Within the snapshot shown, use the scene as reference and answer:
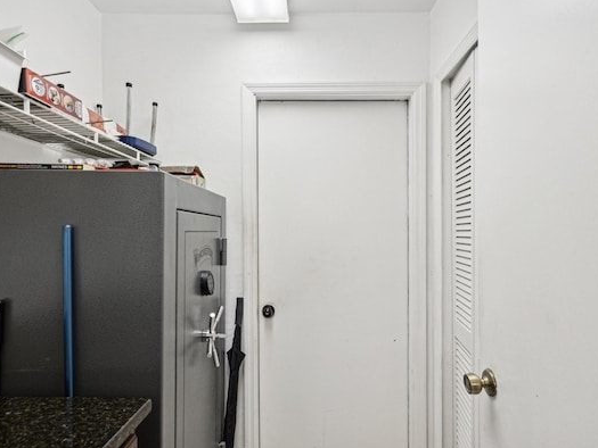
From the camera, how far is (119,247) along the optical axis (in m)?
0.96

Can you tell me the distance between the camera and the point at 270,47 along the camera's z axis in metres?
1.86

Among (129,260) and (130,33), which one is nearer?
(129,260)

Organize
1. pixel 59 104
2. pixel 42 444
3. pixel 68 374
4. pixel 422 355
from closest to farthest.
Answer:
pixel 42 444
pixel 68 374
pixel 59 104
pixel 422 355

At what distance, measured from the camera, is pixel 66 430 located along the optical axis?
2.27ft

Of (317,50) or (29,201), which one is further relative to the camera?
(317,50)

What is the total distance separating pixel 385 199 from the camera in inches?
74.4

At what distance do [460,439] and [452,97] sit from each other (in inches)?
59.0

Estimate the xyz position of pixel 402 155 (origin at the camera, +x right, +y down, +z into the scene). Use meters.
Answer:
(0.53, -0.35, 1.90)

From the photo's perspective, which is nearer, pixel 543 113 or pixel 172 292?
pixel 543 113

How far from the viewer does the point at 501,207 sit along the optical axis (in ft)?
2.73

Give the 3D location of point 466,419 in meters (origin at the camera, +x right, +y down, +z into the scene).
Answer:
(0.68, 0.79, 1.49)

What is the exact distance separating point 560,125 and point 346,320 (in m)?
1.43

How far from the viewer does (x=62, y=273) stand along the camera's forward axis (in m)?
0.95

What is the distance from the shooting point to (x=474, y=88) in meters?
1.38

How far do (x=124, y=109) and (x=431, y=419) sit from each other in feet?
7.02

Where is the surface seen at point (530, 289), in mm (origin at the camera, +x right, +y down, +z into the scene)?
(442, 126, 706)

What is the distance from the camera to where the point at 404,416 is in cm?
185

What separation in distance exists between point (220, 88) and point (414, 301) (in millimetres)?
1426

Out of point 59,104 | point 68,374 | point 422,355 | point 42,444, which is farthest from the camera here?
point 422,355

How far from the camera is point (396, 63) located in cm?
185

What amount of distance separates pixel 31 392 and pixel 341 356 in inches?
51.7

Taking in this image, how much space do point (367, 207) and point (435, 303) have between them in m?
0.56
